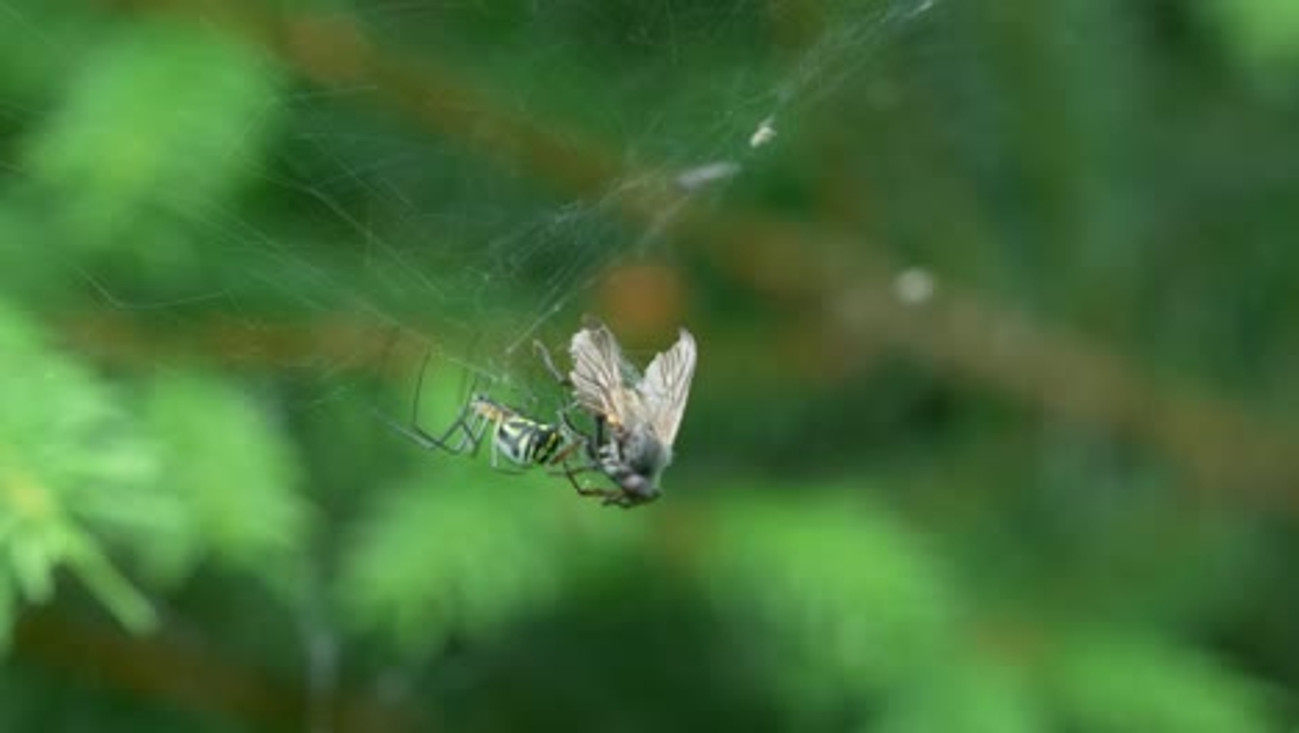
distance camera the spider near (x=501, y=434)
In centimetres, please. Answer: 17.4
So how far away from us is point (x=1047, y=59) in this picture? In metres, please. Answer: 0.228
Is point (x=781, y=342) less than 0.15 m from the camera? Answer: no
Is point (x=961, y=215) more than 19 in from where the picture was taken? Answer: no
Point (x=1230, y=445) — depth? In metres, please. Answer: 0.244
